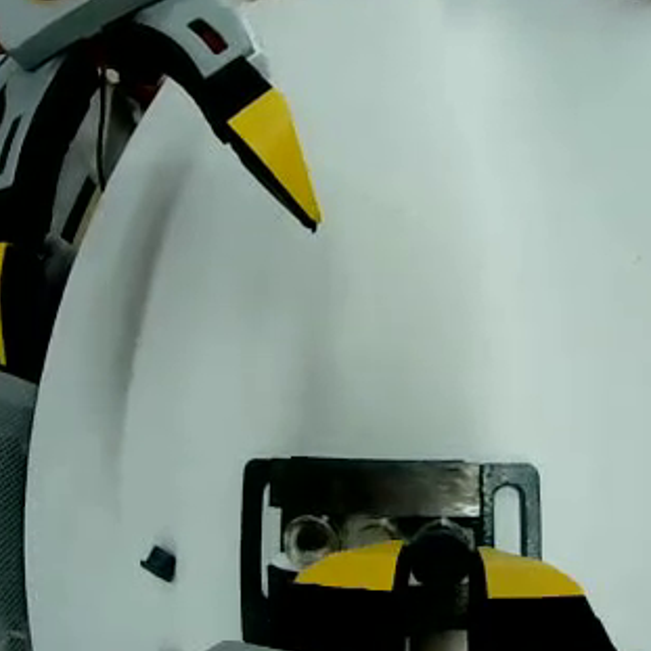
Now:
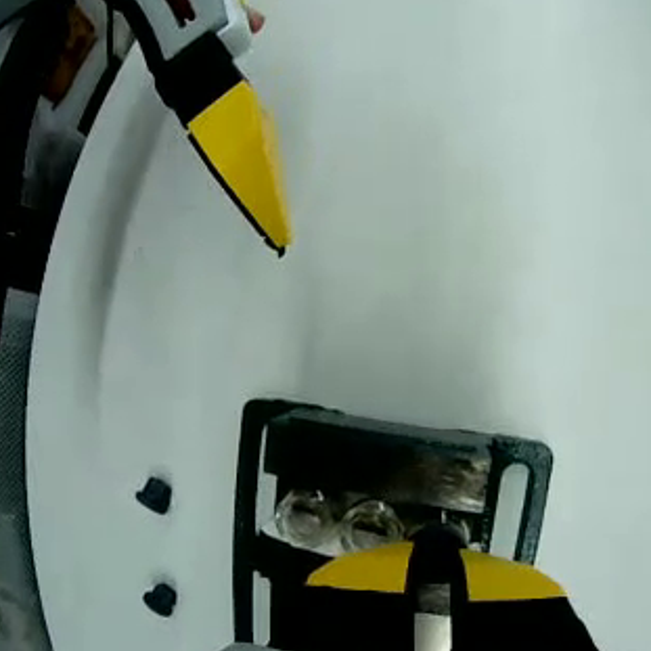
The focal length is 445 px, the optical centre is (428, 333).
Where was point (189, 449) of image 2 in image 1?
[193, 514]
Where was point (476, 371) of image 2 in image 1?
[456, 408]
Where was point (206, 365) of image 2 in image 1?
[207, 432]
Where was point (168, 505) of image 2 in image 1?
[173, 573]
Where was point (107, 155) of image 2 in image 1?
[104, 254]
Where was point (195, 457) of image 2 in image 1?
[199, 522]
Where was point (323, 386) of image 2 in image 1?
[316, 439]
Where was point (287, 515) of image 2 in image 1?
[294, 541]
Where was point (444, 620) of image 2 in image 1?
[462, 638]
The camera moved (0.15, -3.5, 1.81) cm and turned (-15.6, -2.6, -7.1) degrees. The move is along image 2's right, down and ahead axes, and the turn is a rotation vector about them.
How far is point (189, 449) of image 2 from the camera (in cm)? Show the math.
Match in image 1: (193, 514)
Lens distortion: too large to triangulate
Estimated depth ≈ 18.9 cm
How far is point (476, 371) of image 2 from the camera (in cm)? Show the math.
Match in image 1: (456, 408)
Lens distortion: small
Corrected for the turn = (456, 408) rotated by (15.6, 2.6, 7.1) degrees = (474, 290)
Shift in y = 290 - 371 = -81 px
Pixels from centre = 290 - 333 = -43 px
Depth = (focal length · move down - pixels from centre · move ahead) / shift = (445 · (-3.5) - (-43) · 1.81) / (-81) = (-1557.5 - (-77.83)) / (-81) = -1479.67 / (-81) = 18.3 cm
